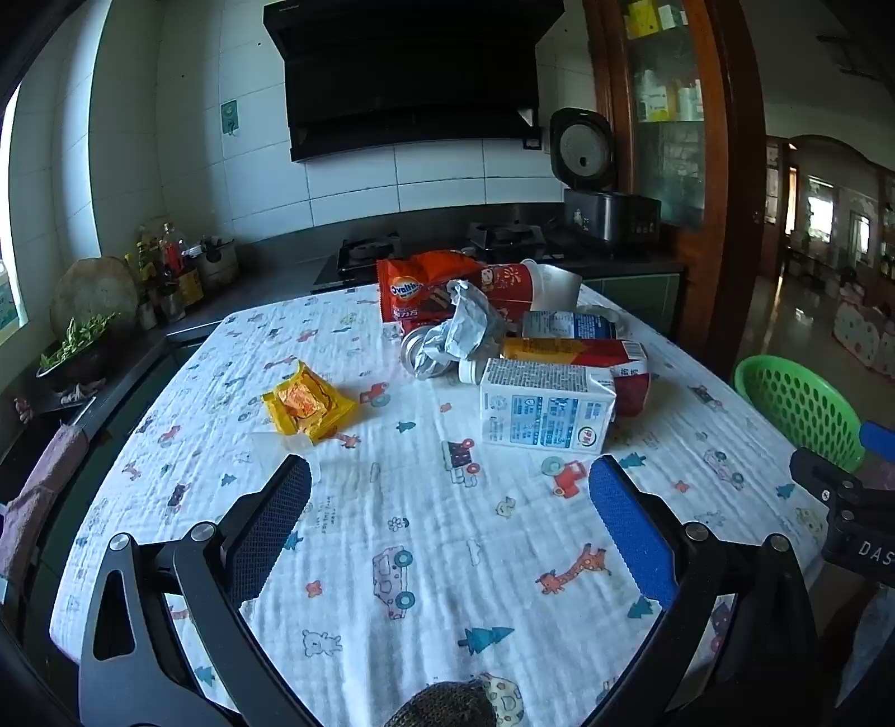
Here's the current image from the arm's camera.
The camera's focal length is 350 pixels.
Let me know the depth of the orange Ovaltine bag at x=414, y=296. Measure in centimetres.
About 34 cm from the camera.
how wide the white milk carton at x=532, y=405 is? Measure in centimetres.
It's about 7 cm across.
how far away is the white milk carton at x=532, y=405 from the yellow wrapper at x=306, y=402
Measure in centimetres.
I get 23 cm.
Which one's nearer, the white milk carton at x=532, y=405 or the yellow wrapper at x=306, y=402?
The white milk carton is the nearer one.
